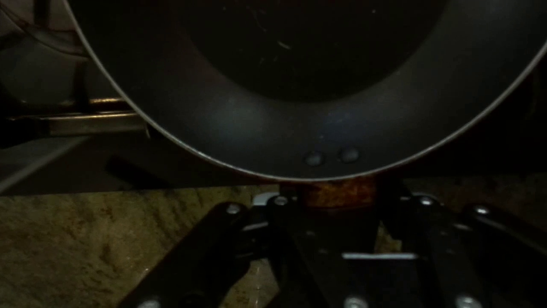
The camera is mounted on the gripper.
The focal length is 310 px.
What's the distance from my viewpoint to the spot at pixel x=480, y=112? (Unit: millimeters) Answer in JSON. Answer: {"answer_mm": 126}
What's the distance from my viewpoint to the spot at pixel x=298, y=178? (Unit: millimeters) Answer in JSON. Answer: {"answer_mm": 138}
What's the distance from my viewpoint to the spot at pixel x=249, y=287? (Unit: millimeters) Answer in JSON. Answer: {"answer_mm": 321}
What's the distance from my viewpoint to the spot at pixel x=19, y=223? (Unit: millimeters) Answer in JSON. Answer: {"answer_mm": 288}
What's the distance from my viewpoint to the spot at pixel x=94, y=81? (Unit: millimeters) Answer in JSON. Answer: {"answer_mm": 217}
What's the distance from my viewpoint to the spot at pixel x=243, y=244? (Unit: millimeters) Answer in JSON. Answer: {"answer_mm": 115}
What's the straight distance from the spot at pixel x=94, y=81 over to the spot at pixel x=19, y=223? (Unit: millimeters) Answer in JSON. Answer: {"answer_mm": 174}
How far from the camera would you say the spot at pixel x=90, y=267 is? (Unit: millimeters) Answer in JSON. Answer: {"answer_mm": 309}
